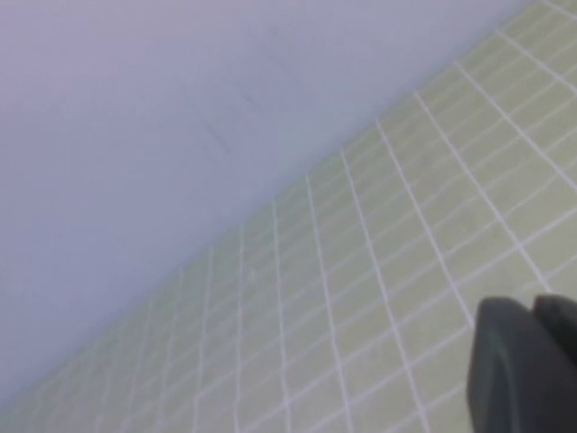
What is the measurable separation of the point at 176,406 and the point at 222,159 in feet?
0.922

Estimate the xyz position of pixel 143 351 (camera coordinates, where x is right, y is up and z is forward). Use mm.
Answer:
(-158, -148, 779)

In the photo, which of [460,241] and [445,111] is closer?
[460,241]

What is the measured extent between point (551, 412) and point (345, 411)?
1.417ft

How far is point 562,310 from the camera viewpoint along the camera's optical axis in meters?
0.106

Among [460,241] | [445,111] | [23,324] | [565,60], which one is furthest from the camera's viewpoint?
[23,324]

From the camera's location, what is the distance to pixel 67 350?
3.024 ft

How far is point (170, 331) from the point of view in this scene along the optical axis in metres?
0.766

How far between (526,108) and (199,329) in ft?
1.214

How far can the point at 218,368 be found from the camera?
0.636m

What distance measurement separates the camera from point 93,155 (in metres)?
0.782

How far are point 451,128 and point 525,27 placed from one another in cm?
13.6

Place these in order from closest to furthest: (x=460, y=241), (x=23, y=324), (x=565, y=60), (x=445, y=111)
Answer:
1. (x=460, y=241)
2. (x=565, y=60)
3. (x=445, y=111)
4. (x=23, y=324)

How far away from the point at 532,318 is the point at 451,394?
0.338 meters

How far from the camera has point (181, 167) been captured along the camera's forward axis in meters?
0.796

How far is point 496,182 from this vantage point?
0.544m

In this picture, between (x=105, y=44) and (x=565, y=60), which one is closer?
(x=565, y=60)

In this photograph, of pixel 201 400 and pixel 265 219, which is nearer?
pixel 201 400

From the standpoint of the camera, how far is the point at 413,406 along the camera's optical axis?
434 millimetres

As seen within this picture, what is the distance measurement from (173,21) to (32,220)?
0.954 feet

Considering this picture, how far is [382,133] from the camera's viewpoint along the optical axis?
75.3cm

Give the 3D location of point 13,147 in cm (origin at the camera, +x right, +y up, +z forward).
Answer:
(-29.8, 7.5, 77.1)

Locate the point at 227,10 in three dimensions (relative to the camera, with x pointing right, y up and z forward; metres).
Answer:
(-0.060, 0.202, 0.705)
